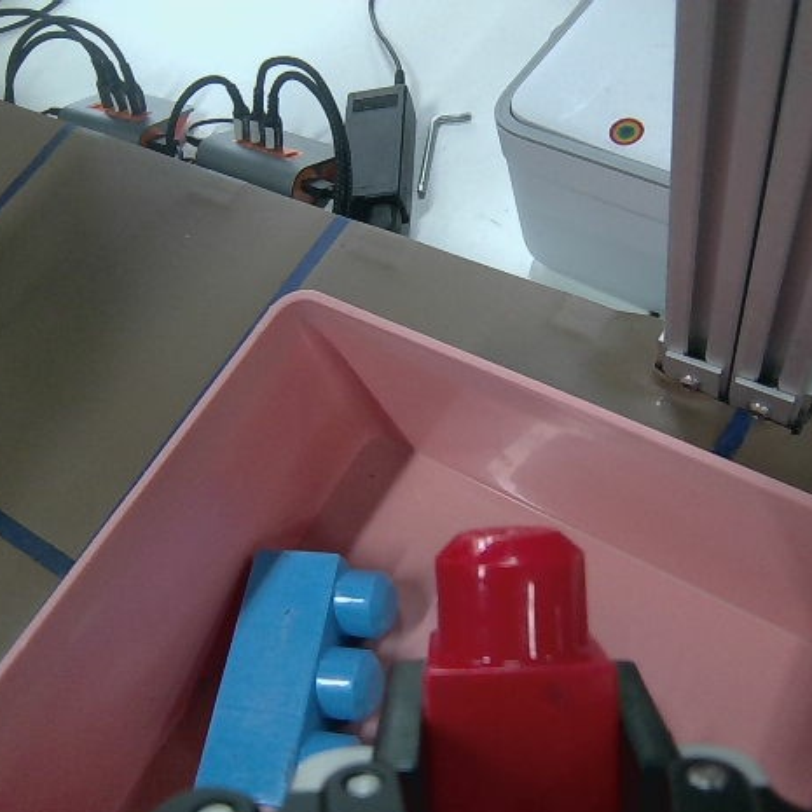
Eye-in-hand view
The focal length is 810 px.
Query: In the gripper's camera frame: up or down to point at the red block at (521, 702)?
Result: up
